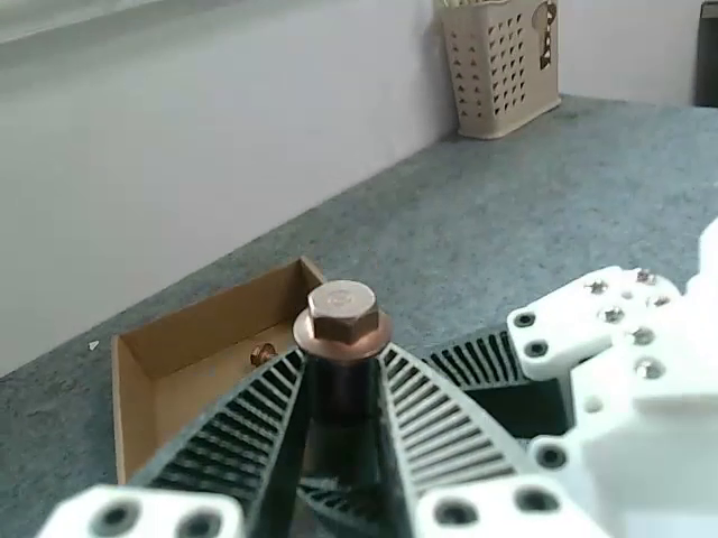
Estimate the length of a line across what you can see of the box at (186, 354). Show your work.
True size ≈ 16.9 cm
Edge pixels: (115, 413), (304, 258)
Apparent size = sqrt((304 - 115)^2 + (413 - 258)^2) = 244 px
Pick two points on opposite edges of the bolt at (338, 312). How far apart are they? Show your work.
True size ≈ 1.5 cm
Edge pixels: (309, 312), (378, 312)
Apparent size = 378 - 309 = 69 px
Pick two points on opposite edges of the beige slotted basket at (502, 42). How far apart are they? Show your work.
True size ≈ 13.3 cm
Edge pixels: (450, 70), (556, 66)
Apparent size = sqrt((556 - 450)^2 + (70 - 66)^2) = 106 px
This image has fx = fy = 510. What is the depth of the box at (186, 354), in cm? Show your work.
Depth = focal length * true size / apparent size = 510 * 16.9 / 244 = 35.3 cm
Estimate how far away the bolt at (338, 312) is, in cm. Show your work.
Depth = focal length * true size / apparent size = 510 * 1.5 / 69 = 11.1 cm
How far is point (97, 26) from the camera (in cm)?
39.0
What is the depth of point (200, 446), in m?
0.09
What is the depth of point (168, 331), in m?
0.37
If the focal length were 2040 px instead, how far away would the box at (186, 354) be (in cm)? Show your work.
Depth = focal length * true size / apparent size = 2040 * 16.9 / 244 = 141.3 cm
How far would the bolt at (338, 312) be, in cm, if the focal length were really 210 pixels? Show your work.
Depth = focal length * true size / apparent size = 210 * 1.5 / 69 = 4.6 cm
